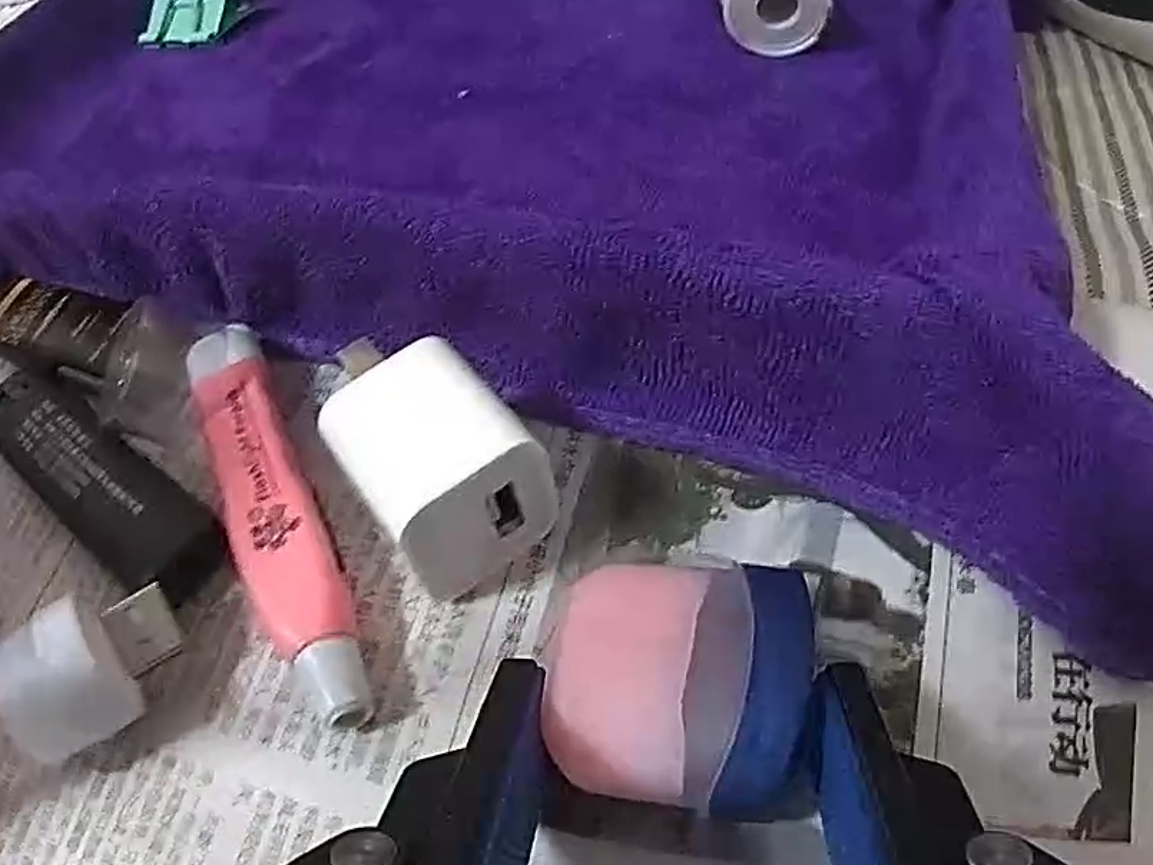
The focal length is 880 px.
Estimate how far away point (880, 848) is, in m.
0.078
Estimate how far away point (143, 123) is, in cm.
22.2
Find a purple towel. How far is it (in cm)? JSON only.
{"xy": [484, 119], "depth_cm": 20.8}
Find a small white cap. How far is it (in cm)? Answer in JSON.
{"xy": [333, 675], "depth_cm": 12.0}
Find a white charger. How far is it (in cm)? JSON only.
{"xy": [436, 454], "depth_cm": 12.2}
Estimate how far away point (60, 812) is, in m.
0.110
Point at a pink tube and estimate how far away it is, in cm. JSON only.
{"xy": [269, 513], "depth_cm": 13.3}
